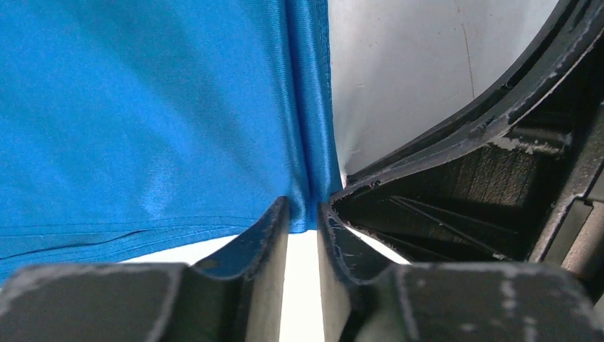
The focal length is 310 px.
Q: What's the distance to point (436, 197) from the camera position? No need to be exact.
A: roughly 11 centimetres
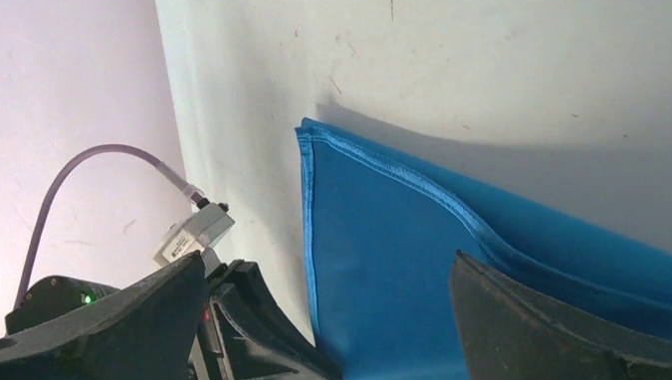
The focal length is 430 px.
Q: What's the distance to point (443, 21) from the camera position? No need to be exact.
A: roughly 17 centimetres
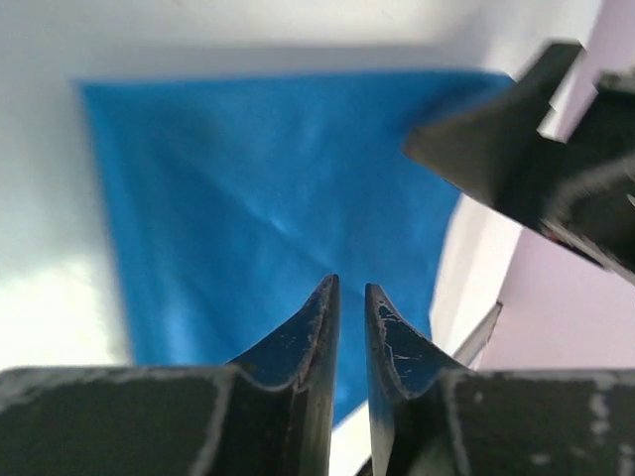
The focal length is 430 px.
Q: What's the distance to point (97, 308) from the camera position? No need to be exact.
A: roughly 13 centimetres
